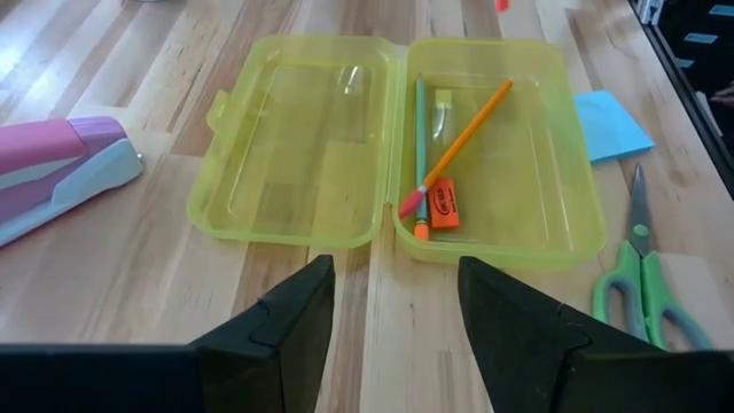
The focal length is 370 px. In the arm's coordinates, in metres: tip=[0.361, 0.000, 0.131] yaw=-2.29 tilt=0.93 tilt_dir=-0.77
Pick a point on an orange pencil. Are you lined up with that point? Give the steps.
Orange pencil: pixel (466, 137)
Spot straight below the gripper: (371, 366)
Error right in the picture ≈ 0.080 m
Error up in the picture ≈ 0.180 m
Picture right, in the arm's axes = (cos(yaw), sin(yaw)) = (cos(-2.29), sin(-2.29)) = (-0.659, -0.752)
Picture up, in the arm's axes = (-sin(yaw), cos(yaw)) = (0.752, -0.659)
Move = error right * picture right + error up * picture up = 0.080 * (-0.659, -0.752) + 0.180 * (0.752, -0.659) = (0.083, -0.179) m
Goal = tip + move = (0.361, 0.000) + (0.083, -0.179) = (0.444, -0.179) m
Distance to move = sqrt(0.083^2 + (-0.179)^2) = 0.197 m
Lined up (within 0.02 m)? 0.197 >= 0.02, so no
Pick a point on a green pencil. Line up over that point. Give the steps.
Green pencil: pixel (419, 131)
Spot straight below the gripper: (371, 366)
Error right in the picture ≈ 0.041 m
Error up in the picture ≈ 0.190 m
Picture right, in the arm's axes = (cos(yaw), sin(yaw)) = (cos(-2.29), sin(-2.29)) = (-0.659, -0.752)
Picture up, in the arm's axes = (-sin(yaw), cos(yaw)) = (0.752, -0.659)
Move = error right * picture right + error up * picture up = 0.041 * (-0.659, -0.752) + 0.190 * (0.752, -0.659) = (0.116, -0.156) m
Goal = tip + move = (0.361, 0.000) + (0.116, -0.156) = (0.477, -0.156) m
Distance to move = sqrt(0.116^2 + (-0.156)^2) = 0.194 m
Lined up to begin with (within 0.02 m)? 0.194 >= 0.02, so no
